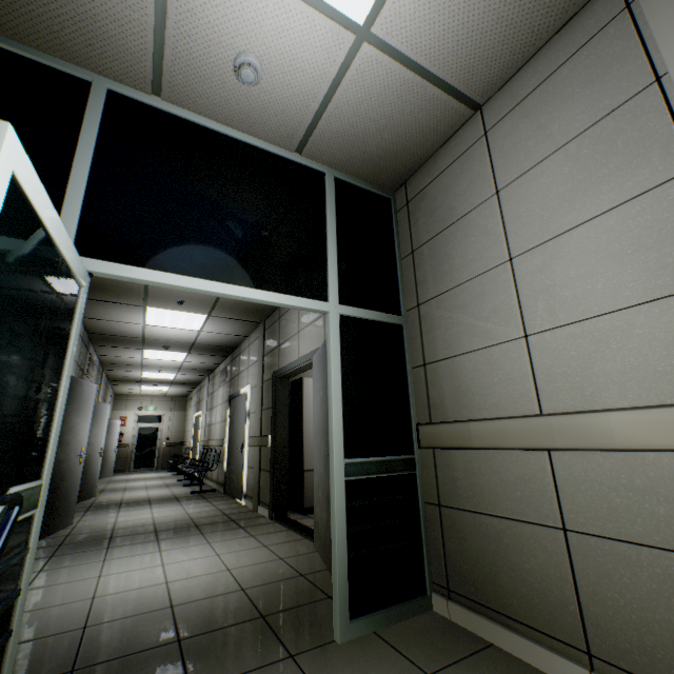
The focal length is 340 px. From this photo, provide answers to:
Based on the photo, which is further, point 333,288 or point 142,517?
point 142,517

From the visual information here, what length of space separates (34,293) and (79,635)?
219 cm

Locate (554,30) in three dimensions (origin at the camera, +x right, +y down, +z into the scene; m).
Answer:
(1.24, -1.75, 1.92)

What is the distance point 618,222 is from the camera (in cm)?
158

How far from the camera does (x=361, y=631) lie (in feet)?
6.44

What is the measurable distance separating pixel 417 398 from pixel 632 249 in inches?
61.5

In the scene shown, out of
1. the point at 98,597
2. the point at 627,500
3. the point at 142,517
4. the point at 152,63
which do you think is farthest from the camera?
the point at 142,517

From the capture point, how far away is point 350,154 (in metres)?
2.72

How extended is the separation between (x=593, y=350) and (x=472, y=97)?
1.85 metres

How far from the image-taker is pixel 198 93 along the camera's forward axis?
221cm

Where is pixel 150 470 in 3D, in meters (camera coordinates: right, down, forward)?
(-8.35, 5.95, 15.06)

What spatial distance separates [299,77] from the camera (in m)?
2.13

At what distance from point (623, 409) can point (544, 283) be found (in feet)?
2.39

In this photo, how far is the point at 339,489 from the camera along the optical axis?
6.98 feet

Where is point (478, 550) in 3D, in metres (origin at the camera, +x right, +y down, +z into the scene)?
(0.84, 1.27, 2.01)

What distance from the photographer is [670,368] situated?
1.36m

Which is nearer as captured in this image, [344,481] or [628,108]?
[628,108]

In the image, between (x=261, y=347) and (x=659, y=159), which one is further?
(x=261, y=347)

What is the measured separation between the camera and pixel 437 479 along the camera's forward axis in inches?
92.1

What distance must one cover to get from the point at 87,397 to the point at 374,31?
5.80 m

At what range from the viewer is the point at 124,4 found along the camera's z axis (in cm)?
175

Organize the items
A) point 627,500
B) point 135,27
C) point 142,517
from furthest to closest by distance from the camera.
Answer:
point 142,517, point 135,27, point 627,500

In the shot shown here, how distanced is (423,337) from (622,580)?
1.66m
